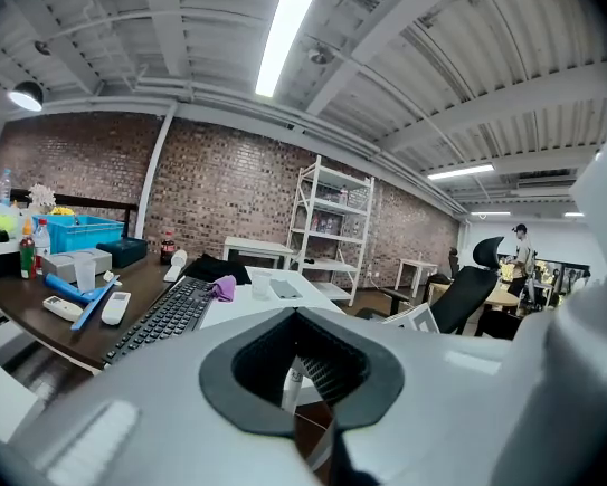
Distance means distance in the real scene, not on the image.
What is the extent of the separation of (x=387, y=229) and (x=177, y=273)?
368.1 cm

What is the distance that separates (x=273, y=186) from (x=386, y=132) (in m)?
2.180

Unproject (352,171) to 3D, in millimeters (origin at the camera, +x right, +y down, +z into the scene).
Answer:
(931, -1321, 2916)

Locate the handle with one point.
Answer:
(288, 381)

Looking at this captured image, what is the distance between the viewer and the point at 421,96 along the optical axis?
144.8 centimetres

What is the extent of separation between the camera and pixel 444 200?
3850 mm

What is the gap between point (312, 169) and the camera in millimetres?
2244

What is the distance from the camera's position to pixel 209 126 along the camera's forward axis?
1876mm

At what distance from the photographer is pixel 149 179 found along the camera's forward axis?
155.9cm

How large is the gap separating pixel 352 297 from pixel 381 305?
689mm

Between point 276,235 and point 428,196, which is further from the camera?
point 428,196

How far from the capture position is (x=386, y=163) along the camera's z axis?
111.19 inches

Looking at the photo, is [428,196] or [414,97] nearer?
[414,97]

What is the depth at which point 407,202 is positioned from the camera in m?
3.641

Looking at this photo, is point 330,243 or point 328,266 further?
point 330,243

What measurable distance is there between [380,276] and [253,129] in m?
3.699

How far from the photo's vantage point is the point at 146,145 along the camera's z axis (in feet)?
5.096

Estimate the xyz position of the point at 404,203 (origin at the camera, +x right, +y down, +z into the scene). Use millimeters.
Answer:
(2371, -882, 3587)
